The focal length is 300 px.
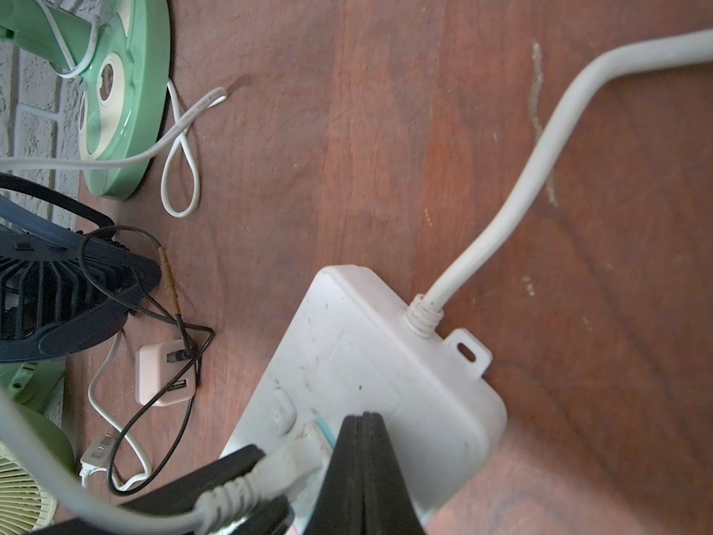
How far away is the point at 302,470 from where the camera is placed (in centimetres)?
9.8

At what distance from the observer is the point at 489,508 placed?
106mm

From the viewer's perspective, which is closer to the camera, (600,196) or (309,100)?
(600,196)

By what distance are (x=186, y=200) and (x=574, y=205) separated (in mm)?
266

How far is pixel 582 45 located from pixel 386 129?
7.2 centimetres

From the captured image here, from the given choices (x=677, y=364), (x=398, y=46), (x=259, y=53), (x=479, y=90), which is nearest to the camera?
(x=677, y=364)

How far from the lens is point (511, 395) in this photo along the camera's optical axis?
10.2cm

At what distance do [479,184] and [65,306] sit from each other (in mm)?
314

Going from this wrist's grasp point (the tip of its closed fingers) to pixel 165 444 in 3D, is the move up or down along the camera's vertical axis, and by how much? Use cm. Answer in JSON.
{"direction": "down", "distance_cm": 9.2}

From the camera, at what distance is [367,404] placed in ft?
0.313

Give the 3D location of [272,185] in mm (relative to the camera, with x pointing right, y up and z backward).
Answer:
(-51, 46, -183)

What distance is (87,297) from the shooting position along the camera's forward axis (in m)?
0.256

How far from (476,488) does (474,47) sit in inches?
5.97

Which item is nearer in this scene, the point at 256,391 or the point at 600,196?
the point at 600,196

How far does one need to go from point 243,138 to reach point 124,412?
308mm

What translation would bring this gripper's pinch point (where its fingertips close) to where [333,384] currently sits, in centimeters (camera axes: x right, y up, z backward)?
(-1.2, 1.3, -0.7)

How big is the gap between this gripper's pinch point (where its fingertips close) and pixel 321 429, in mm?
20

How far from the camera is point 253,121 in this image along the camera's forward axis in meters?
0.196

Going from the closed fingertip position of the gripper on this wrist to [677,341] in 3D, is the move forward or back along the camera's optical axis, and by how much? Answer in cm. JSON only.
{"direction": "back", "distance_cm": 1.9}

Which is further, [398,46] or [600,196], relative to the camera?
[398,46]

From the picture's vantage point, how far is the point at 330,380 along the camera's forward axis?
10.3 cm

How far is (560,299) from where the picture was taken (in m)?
0.093

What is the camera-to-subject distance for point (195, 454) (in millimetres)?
238

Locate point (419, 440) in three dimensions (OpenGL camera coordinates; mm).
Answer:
(18, -47, -87)

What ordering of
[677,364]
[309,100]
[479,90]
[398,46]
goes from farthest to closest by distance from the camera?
1. [309,100]
2. [398,46]
3. [479,90]
4. [677,364]

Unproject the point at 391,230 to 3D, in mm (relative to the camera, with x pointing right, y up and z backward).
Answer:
(16, 15, -131)
